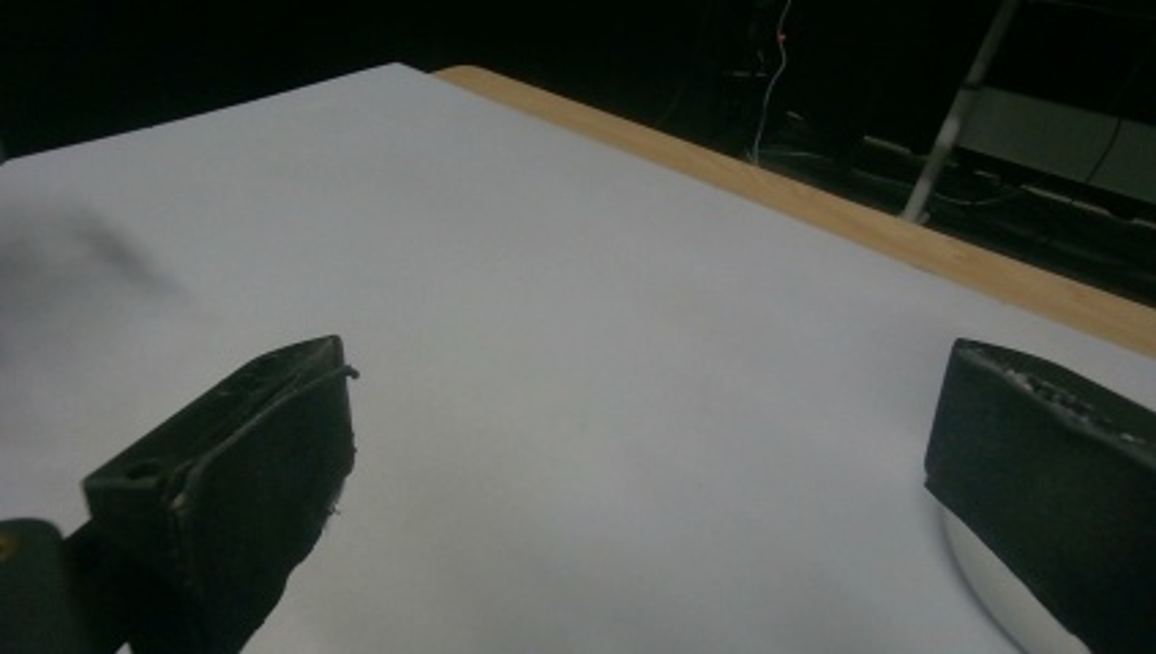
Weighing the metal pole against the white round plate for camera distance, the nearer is the white round plate.
